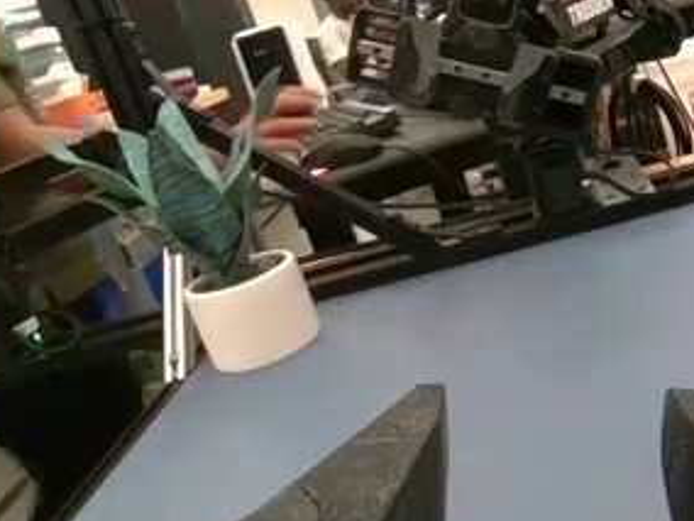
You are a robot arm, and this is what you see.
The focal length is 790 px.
- Find the distance between the surface at [443, 292] and the camera. In meters, please. Reply in plain English.
- The depth is 0.724 m.
- What is the range offset of the surface at [108, 502] behind the surface at [401, 495] (meters)? Reply in plain English.
- About 0.483 m further away.
- Of the two, the surface at [230, 448] and the surface at [646, 192], which is closest to the camera? Reply in plain English.
- The nearer one is the surface at [230, 448].
